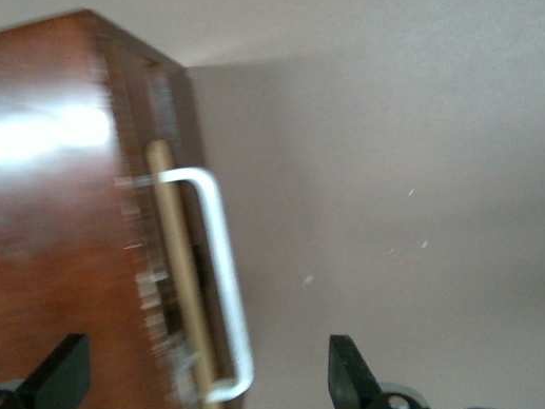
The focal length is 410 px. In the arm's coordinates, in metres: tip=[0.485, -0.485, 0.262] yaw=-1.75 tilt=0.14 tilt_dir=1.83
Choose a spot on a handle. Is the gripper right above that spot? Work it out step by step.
Handle: pixel (222, 281)
Spot straight below the gripper: (256, 223)
Gap right in the picture ≈ -0.013 m
Gap up in the picture ≈ -0.013 m
Picture right, in the arm's axes = (cos(yaw), sin(yaw)) = (cos(-1.75), sin(-1.75)) = (-0.178, -0.984)
Picture up, in the arm's axes = (-sin(yaw), cos(yaw)) = (0.984, -0.178)
Move = gap right × picture right + gap up × picture up = -0.013 × (-0.178, -0.984) + (-0.013) × (0.984, -0.178) = (-0.010, 0.015) m
Target = tip + move = (0.485, -0.485) + (-0.010, 0.015) = (0.475, -0.470) m
Length of the move = √((-0.010)² + 0.015²) = 0.018 m
Lined up (within 0.02 m)? 0.018 < 0.02, so yes
